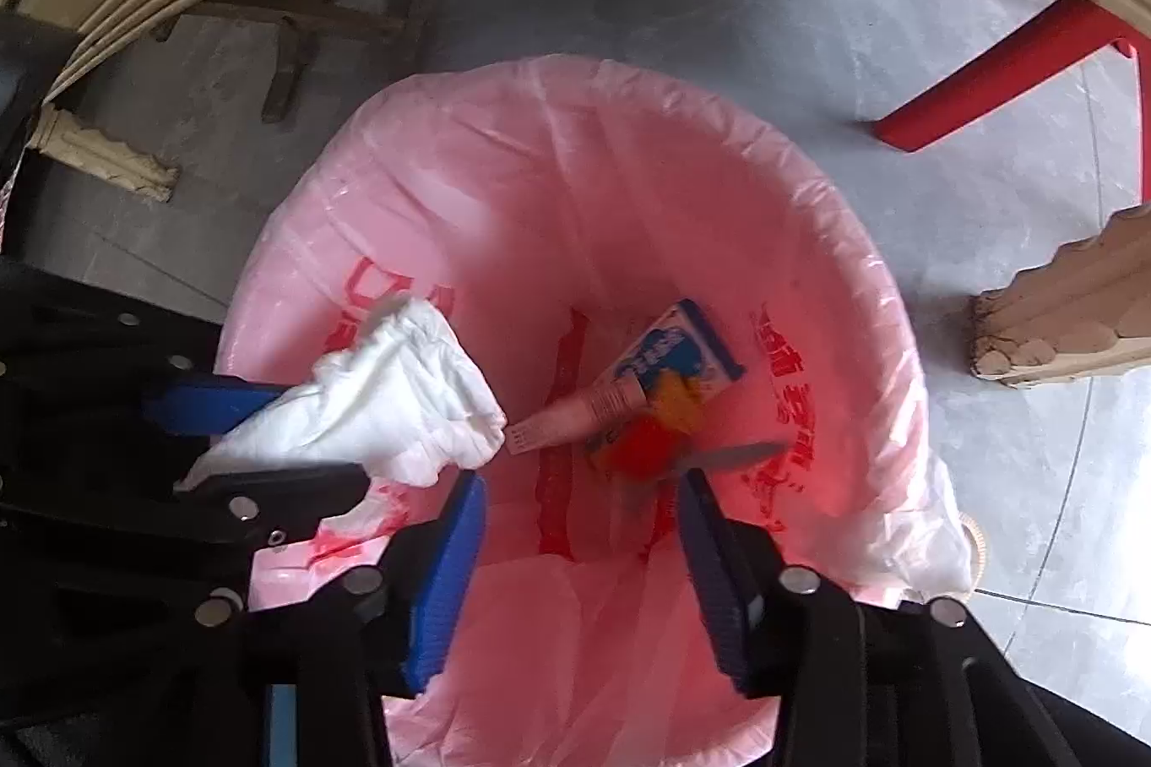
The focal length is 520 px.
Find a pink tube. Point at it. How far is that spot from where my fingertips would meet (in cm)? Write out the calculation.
Where the fingertips would meet: at (582, 495), depth: about 12.9 cm
Pink tube: at (578, 414), depth: about 31.7 cm
Forward = object depth - fingertip depth = 31.7 - 12.9 = 18.8 cm
Right of the fingertips: about -0.1 cm
Down from the fingertips: about 0.1 cm
Straight-line distance = sqrt(forward^2 + right^2 + down^2) = sqrt(18.8^2 + (-0.1)^2 + 0.1^2) = 18.8 cm
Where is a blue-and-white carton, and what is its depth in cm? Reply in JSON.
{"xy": [675, 351], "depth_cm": 32.5}
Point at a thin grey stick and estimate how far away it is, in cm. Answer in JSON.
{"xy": [741, 452], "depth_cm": 25.3}
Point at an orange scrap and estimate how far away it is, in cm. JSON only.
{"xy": [675, 398], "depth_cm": 33.1}
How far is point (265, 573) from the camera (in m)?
0.17
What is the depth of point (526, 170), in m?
0.20
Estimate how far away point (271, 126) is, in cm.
59.1
